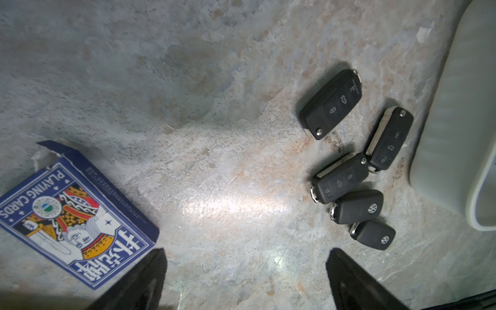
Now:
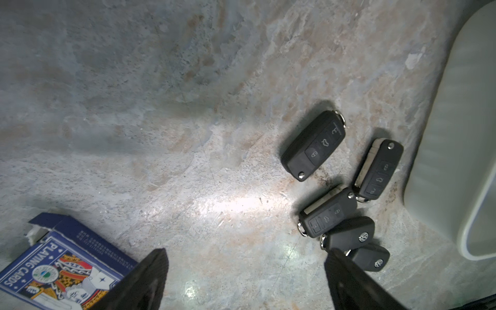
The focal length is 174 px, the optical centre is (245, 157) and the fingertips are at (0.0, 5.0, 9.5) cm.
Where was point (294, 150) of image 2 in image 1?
[314, 104]
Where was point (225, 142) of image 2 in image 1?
[245, 91]
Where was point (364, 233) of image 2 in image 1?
[374, 204]
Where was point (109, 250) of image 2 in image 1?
[117, 194]
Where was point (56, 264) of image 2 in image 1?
[60, 197]
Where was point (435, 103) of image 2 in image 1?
[442, 79]
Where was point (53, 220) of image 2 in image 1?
[62, 148]
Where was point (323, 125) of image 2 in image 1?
[343, 80]
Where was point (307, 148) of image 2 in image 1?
[327, 102]
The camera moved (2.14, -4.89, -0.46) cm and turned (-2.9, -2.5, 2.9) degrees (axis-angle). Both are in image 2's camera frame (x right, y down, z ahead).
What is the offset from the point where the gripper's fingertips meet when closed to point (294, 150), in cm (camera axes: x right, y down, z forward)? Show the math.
In image 1: (314, 104)
Lens distortion: small
With the camera's turn undone = (314, 104) rotated by (2.9, 2.5, -2.9) degrees = (321, 89)
Disparity in y = 89 − 150 = -61 px
Pixels from centre = 89 − 157 = -68 px
Depth = (focal length × move down − pixels from centre × move ahead) / disparity = (174 × (-4.89) − (-68) × (-0.46)) / (-61) = (-850.86 − 31.28) / (-61) = -882.14 / (-61) = 14.5 cm
Right of the camera = (x − centre x) × depth / focal length = (294 − 245) × 14.5 / 174 = 4.1 cm
Down from the camera = (y − centre y) × depth / focal length = (150 − 157) × 14.5 / 174 = -0.6 cm
From the fingertips = (right, down, depth) − fingertips = (4.1, -0.6, 14.5) − (0.0, 5.0, 9.5) = (4.1, -5.6, 5.0) cm
Between the fingers? no
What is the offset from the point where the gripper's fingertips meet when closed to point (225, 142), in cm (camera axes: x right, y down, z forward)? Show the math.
In image 1: (245, 91)
Lens distortion: small
With the camera's turn undone = (245, 91) rotated by (2.9, 2.5, -2.9) degrees = (249, 81)
Disparity in y = 81 − 142 = -61 px
Pixels from centre = 81 − 157 = -76 px
Depth = (focal length × move down − pixels from centre × move ahead) / disparity = (174 × (-4.89) − (-76) × (-0.46)) / (-61) = (-850.86 − 34.96) / (-61) = -885.82 / (-61) = 14.5 cm
Right of the camera ≈ -1.6 cm
Down from the camera ≈ -1.1 cm
From the fingertips = (right, down, depth) − fingertips = (-1.6, -1.1, 14.5) − (0.0, 5.0, 9.5) = (-1.6, -6.1, 5.0) cm
Between the fingers? no
